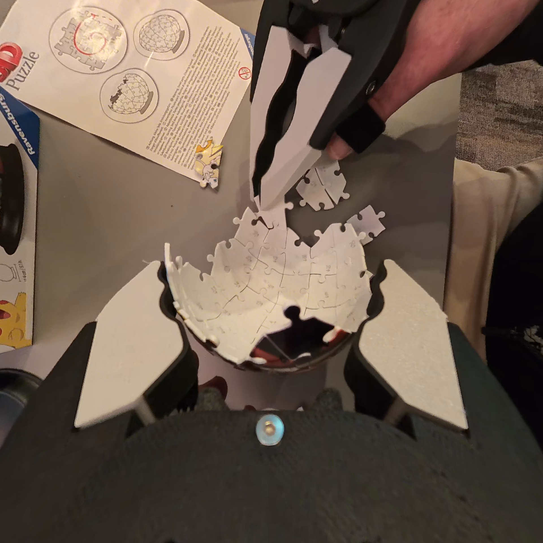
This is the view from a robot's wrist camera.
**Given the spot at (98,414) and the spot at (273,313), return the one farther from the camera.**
the spot at (273,313)

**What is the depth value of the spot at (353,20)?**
approx. 4.1 inches

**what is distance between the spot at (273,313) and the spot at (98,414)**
approx. 4.9 inches

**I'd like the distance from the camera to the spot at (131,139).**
approx. 7.8 inches

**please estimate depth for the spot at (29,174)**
approx. 7.2 inches

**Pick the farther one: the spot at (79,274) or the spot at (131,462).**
the spot at (79,274)

